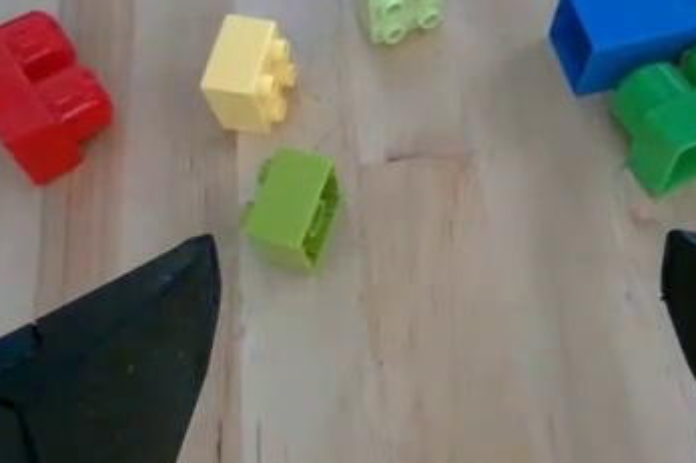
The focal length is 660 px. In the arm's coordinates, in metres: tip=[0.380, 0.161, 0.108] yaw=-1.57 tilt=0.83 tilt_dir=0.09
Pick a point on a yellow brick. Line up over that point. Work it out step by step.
Yellow brick: at (249, 73)
Where the gripper would land: (465, 378)
Gap right in the image ≈ -0.071 m
Gap up in the image ≈ 0.098 m
Image right, in the arm's axes = (cos(yaw), sin(yaw)) = (cos(-1.57), sin(-1.57)) = (0.001, -1.000)
Image up, in the arm's axes = (-sin(yaw), cos(yaw)) = (1.000, 0.001)
Move = gap right · image right + gap up · image up = -0.071 · (0.001, -1.000) + 0.098 · (1.000, 0.001) = (0.098, 0.071) m
Goal = tip + move = (0.380, 0.161) + (0.098, 0.071) = (0.478, 0.232) m
Length of the move = √(0.098² + 0.071²) = 0.121 m
Lined up to begin with (within 0.02 m)? 0.121 ≥ 0.02, so no
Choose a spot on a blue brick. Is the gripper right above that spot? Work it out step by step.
Blue brick: at (632, 17)
Where the gripper would land: (465, 378)
Gap right in the image ≈ 0.066 m
Gap up in the image ≈ 0.120 m
Image right, in the arm's axes = (cos(yaw), sin(yaw)) = (cos(-1.57), sin(-1.57)) = (0.001, -1.000)
Image up, in the arm's axes = (-sin(yaw), cos(yaw)) = (1.000, 0.001)
Move = gap right · image right + gap up · image up = 0.066 · (0.001, -1.000) + 0.120 · (1.000, 0.001) = (0.120, -0.066) m
Goal = tip + move = (0.380, 0.161) + (0.120, -0.066) = (0.500, 0.095) m
Length of the move = √(0.120² + (-0.066)²) = 0.137 m
Lined up (within 0.02 m)? 0.137 ≥ 0.02, so no
